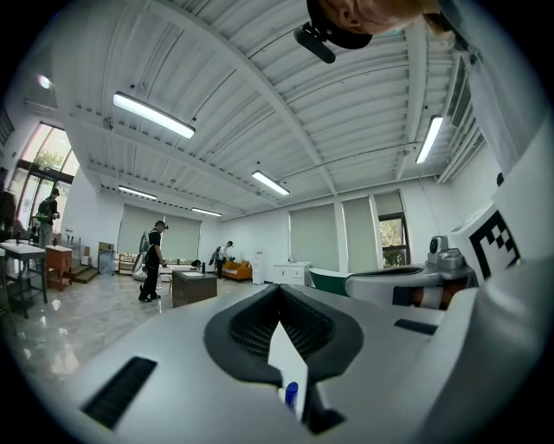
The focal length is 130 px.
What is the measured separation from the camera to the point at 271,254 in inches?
172.84

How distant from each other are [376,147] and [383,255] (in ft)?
8.627

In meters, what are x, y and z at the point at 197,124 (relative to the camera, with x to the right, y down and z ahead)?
(-1.163, -1.417, 1.491)

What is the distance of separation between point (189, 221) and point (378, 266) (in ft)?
22.114

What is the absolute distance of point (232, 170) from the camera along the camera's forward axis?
2.693 meters

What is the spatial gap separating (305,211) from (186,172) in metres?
3.472

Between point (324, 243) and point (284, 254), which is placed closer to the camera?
point (324, 243)

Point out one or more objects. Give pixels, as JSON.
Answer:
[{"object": "blue bottle", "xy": [291, 395]}]

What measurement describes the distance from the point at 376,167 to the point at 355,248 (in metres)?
2.129

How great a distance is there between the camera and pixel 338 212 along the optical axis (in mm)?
3534

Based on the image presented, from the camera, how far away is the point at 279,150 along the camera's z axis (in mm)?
2180

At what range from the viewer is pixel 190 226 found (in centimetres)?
485.8

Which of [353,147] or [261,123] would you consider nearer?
[261,123]

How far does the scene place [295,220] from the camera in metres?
4.224

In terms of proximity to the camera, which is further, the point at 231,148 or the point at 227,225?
the point at 227,225

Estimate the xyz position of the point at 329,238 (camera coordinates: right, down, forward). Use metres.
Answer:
(1.512, 0.508, 3.568)

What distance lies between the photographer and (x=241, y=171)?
2.750 m

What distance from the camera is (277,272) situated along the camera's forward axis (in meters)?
3.603
